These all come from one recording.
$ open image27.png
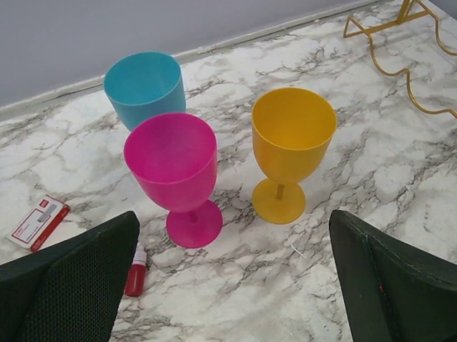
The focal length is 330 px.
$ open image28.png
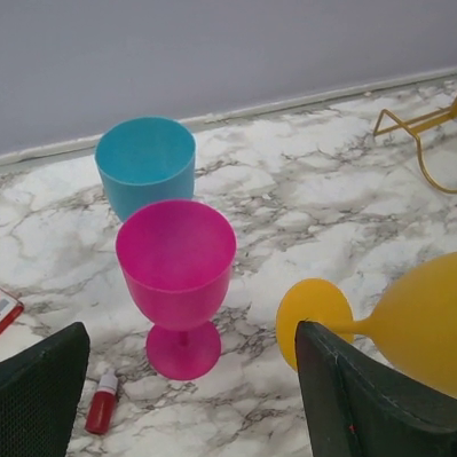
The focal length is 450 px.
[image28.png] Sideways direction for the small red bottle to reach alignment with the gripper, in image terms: right.
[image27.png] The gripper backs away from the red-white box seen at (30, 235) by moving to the right.
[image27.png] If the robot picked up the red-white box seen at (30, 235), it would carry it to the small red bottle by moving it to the right in the frame.
